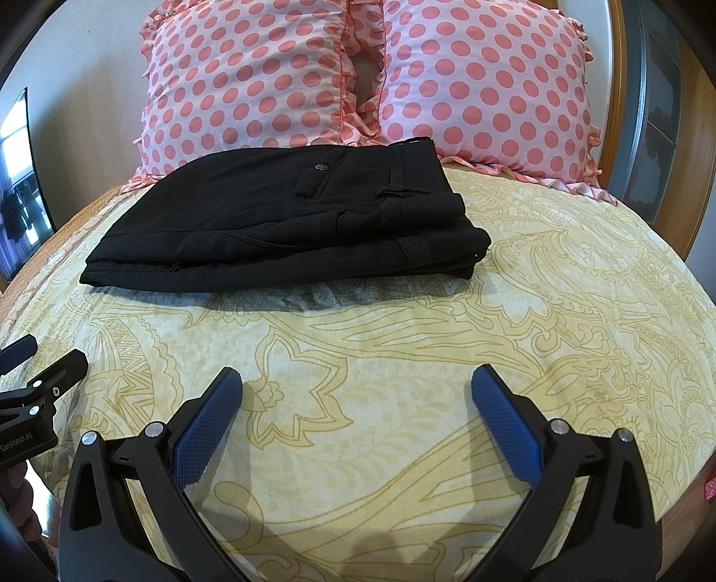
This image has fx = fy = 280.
Let me know whether the yellow patterned bedspread at (448, 358) is farther from the camera than 20 cm.
Answer: no
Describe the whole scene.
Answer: A folded black garment lies on a bed covered with a pale yellow patterned sheet, in front of pink polka-dot pillows with ruffled edges. Two black gripper fingers with blue pads reach in from the bottom, and part of another similar gripper is visible at the left. A wall and a dark screen-like panel are on the left, with wood-framed glass panels on the right.
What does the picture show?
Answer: A gripper's view of a folded black garment on a bed with a yellow patterned cover and polka-dot pillows.
Is the gap between the camera and pixel (259, 253) smaller than 8 cm?
Answer: no
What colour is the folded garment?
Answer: Black
Which object, pixel (180, 98) or the pale yellow sheet at (537, 314), has more distance to the camera? Reply in plain English.
Answer: Looking at pixel (180, 98) and the pale yellow sheet at (537, 314), the one further back is pixel (180, 98).
